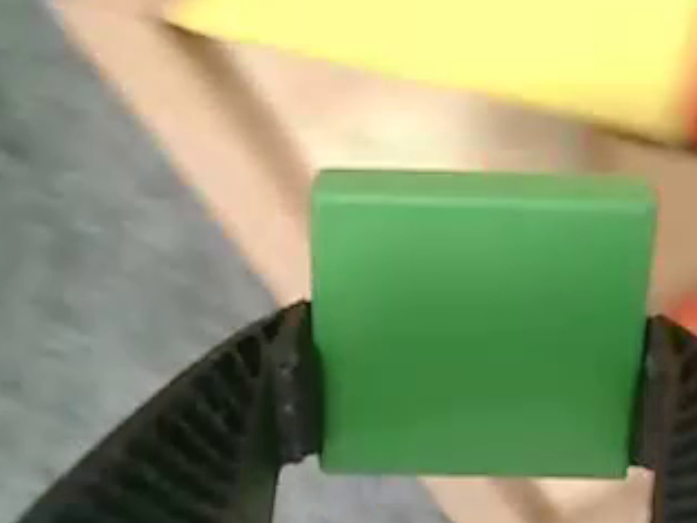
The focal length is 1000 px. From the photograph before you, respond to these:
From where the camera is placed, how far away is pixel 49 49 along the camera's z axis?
146 millimetres

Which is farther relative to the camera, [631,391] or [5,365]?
[5,365]

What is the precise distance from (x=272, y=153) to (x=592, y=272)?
0.056 metres

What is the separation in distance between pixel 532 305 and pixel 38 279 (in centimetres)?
8.6

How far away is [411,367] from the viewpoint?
0.381 feet

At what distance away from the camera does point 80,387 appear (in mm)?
170

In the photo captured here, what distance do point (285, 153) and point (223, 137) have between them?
0.033 ft

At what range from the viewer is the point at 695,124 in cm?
13.4

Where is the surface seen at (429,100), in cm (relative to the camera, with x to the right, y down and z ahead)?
(1.2, -2.3, 14.3)

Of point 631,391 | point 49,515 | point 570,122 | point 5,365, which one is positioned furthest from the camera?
point 5,365

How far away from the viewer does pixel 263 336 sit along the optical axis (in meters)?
0.116

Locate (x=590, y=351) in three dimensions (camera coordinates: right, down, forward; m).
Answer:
(0.027, 0.010, 0.113)

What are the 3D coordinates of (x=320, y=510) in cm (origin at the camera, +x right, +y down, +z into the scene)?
(-0.5, 4.3, 17.8)

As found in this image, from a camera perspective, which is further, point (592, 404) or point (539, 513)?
point (539, 513)

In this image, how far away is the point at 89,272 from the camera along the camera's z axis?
0.528ft

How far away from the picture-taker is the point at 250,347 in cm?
11.5

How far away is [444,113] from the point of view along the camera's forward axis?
0.144 meters

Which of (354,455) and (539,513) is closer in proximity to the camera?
(354,455)

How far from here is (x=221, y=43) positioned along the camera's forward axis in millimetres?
141

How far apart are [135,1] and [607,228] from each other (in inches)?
2.77

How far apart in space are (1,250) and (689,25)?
108mm

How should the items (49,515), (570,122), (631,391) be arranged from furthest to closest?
1. (570,122)
2. (631,391)
3. (49,515)

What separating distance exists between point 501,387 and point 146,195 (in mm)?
67
